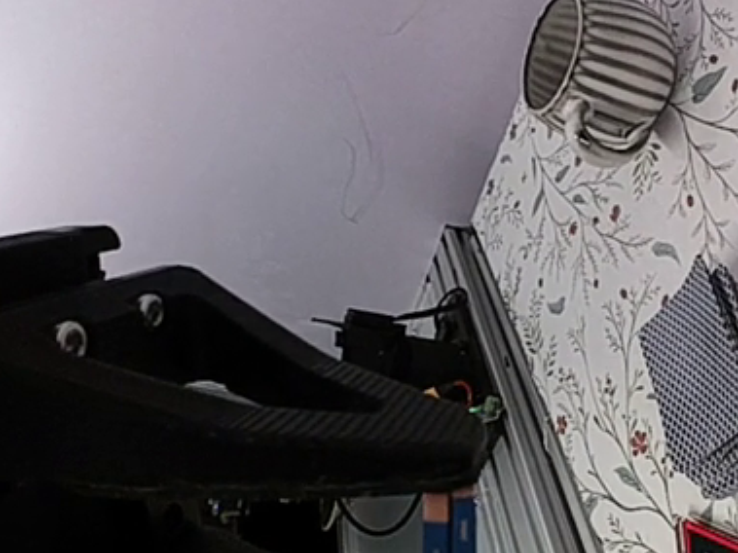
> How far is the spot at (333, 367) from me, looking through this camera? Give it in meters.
about 0.107 m
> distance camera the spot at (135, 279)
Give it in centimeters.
about 12.0 cm
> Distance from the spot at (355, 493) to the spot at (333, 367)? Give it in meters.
about 0.027 m
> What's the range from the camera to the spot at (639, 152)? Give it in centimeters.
about 40.6 cm
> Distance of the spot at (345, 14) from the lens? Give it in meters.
about 0.643 m
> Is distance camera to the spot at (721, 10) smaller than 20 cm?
no
